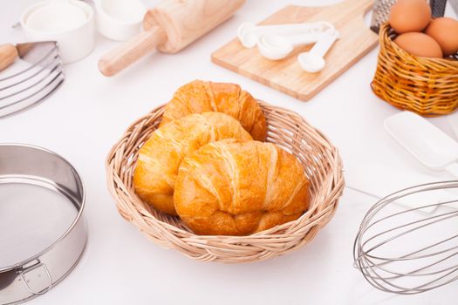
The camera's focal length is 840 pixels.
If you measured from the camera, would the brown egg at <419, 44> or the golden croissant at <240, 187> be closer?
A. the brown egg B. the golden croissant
B
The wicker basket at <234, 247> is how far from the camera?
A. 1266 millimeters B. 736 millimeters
B
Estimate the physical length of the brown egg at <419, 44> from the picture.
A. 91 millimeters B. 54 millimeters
B
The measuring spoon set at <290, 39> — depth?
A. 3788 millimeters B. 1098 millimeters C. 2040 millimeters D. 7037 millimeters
B
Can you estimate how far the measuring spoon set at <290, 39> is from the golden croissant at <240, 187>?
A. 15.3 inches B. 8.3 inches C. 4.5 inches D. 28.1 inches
A
